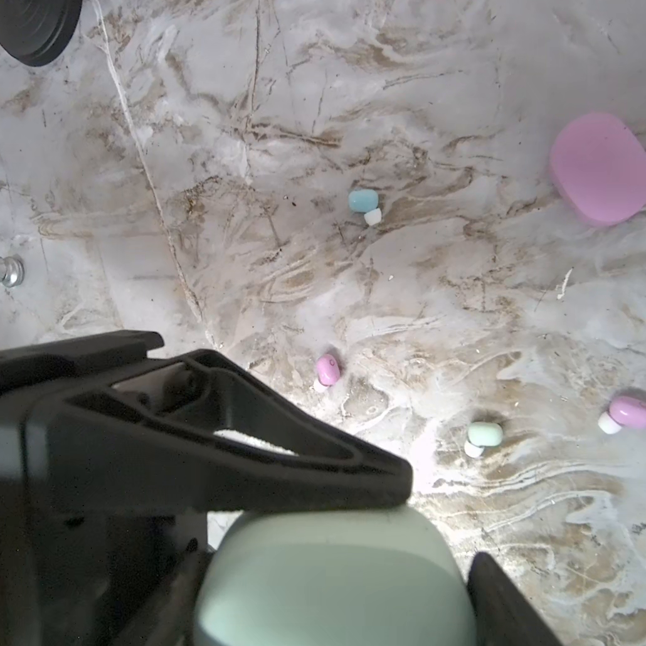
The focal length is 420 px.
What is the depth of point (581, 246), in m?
0.26
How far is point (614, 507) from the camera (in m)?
0.26
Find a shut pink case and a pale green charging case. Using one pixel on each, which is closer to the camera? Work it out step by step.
Shut pink case: at (601, 165), depth ≈ 23.2 cm
Pale green charging case: at (334, 604), depth ≈ 8.3 cm
Compare the depths: 8.3 < 23.2
Answer: pale green charging case
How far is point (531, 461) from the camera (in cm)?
27.5
